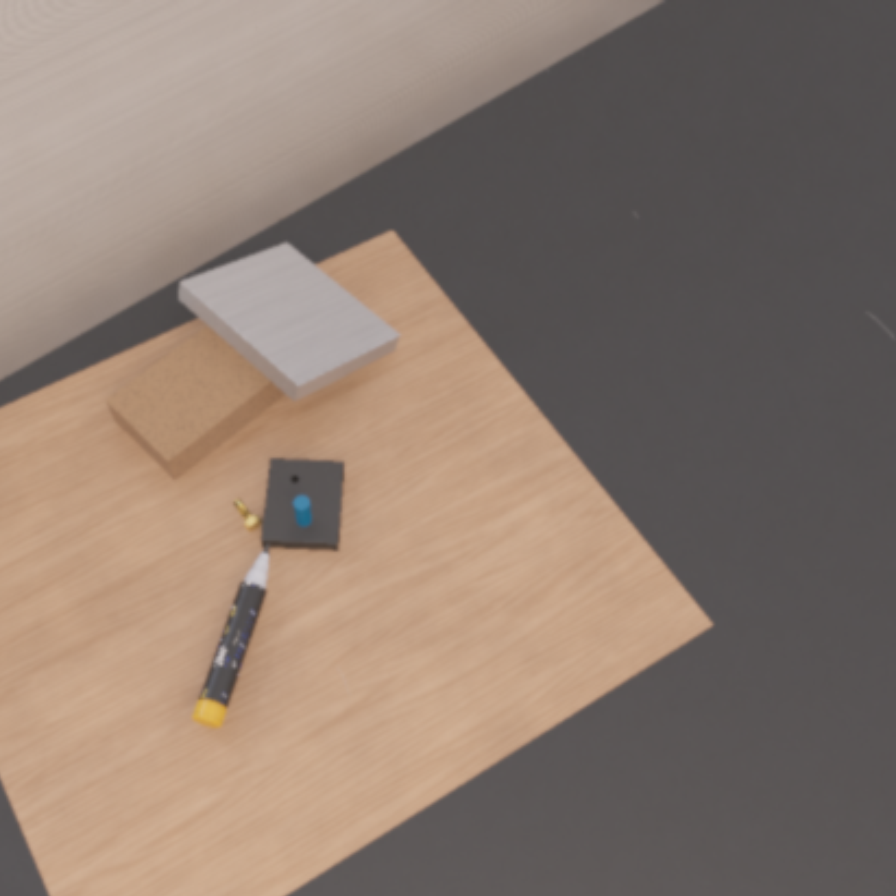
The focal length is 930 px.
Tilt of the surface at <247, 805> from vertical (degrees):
90 degrees
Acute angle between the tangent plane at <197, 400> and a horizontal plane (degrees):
0 degrees
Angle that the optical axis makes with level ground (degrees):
58 degrees
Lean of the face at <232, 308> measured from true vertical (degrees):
72 degrees
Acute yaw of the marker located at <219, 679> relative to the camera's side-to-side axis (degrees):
77 degrees
